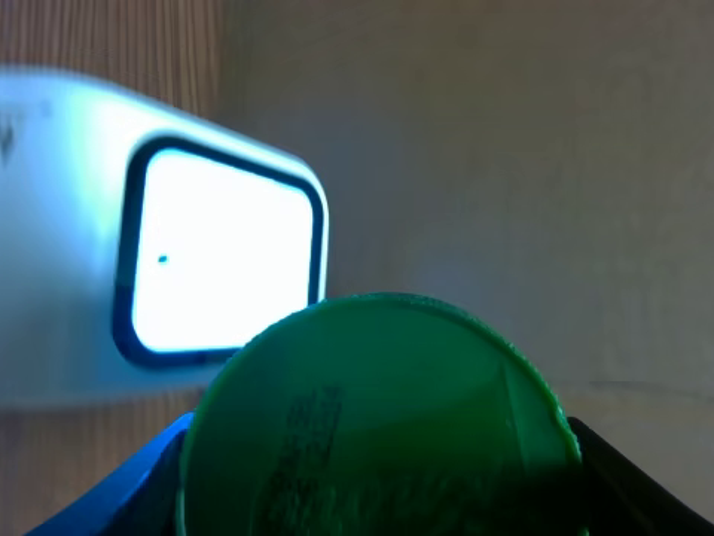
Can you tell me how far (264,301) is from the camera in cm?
18.1

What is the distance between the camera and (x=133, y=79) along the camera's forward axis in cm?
22.6

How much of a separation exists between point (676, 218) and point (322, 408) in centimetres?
20.4

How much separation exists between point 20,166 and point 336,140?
16.8 centimetres

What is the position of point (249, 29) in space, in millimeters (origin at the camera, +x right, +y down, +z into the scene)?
(-65, -146, 299)

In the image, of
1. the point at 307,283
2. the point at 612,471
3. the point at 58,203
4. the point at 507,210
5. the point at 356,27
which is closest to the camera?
the point at 612,471

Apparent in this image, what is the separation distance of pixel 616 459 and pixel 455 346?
33 mm

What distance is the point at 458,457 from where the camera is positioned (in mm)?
76

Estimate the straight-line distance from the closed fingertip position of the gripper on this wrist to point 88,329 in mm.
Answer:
90

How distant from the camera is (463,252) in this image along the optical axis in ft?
0.794

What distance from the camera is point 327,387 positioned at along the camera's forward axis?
0.254 feet

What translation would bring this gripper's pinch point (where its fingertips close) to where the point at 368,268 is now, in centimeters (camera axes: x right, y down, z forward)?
(-0.1, -3.4, 16.5)

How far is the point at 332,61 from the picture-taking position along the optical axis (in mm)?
278

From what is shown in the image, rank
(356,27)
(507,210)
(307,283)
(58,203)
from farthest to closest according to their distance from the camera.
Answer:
(356,27) → (507,210) → (307,283) → (58,203)

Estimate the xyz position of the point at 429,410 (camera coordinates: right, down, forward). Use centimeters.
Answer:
(1.2, 2.3, 7.6)

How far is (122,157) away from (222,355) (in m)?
0.069

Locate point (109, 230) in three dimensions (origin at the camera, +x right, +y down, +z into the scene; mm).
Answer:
(-68, -10, 137)

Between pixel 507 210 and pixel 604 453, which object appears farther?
pixel 507 210

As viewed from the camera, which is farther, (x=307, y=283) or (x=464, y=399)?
(x=307, y=283)

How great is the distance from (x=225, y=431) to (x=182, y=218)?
9.3 centimetres

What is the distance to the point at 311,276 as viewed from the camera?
7.83 inches

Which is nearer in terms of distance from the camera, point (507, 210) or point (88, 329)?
point (88, 329)

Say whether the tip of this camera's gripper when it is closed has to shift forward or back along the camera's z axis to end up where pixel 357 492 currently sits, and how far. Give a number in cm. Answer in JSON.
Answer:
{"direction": "back", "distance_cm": 1.8}

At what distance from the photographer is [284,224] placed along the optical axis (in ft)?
0.615

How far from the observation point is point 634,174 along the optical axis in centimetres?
21.6

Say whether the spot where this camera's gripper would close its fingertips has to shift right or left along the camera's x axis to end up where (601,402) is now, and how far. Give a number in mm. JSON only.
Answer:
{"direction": "right", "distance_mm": 105}

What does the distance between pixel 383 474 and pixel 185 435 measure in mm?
35
